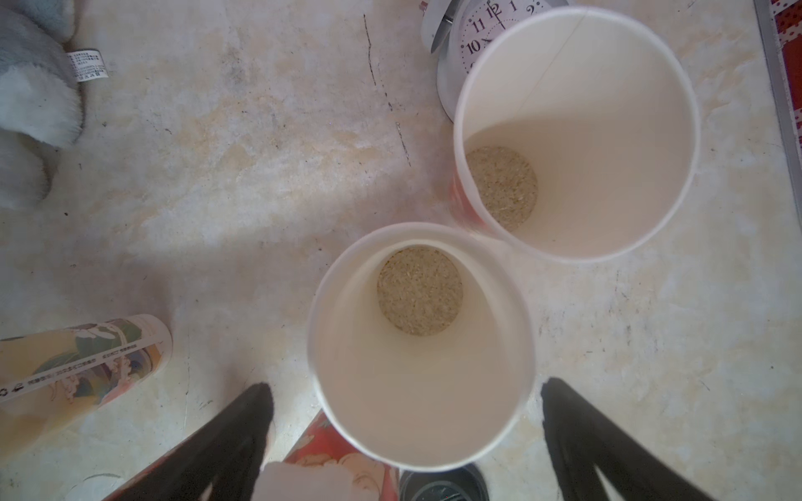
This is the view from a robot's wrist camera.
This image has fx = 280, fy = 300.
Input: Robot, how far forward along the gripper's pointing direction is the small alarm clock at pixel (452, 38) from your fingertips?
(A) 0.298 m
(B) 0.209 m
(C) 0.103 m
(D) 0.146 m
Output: (B)
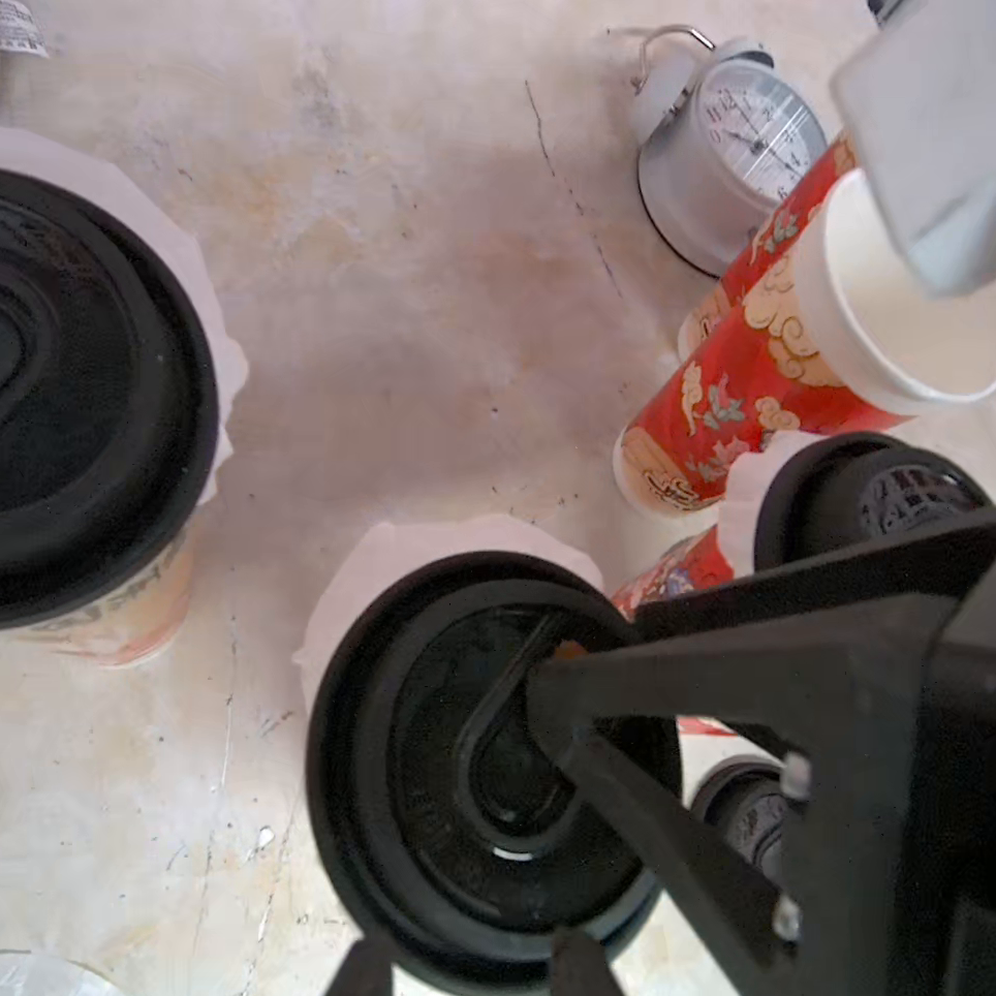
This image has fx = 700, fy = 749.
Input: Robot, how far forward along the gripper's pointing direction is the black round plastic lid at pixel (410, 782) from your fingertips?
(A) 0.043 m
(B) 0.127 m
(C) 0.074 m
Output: (A)
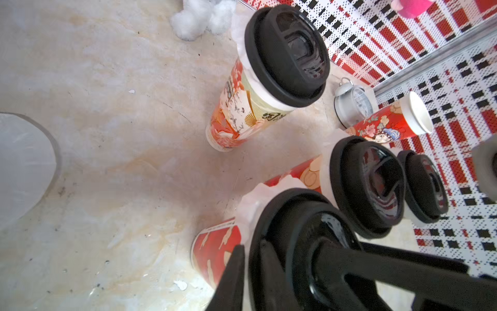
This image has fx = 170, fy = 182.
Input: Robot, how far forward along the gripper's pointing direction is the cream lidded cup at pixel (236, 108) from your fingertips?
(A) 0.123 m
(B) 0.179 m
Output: (A)
